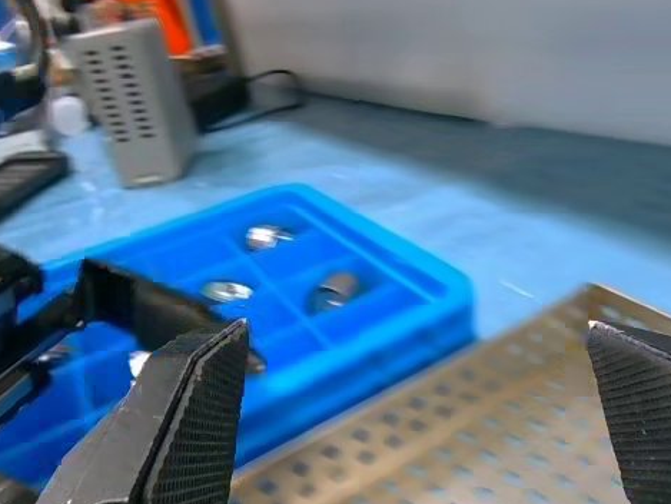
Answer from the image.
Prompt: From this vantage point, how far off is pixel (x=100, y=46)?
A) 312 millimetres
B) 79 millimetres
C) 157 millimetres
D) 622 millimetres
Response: D

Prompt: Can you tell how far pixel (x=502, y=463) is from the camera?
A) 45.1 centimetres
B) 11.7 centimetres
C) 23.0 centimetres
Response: C

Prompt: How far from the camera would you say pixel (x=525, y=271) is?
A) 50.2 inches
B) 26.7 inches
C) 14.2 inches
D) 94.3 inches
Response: C

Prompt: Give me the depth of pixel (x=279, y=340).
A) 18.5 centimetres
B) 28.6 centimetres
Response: B

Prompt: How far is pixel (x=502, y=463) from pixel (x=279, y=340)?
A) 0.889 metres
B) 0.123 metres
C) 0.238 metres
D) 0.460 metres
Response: B

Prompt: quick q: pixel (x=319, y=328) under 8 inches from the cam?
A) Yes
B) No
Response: B

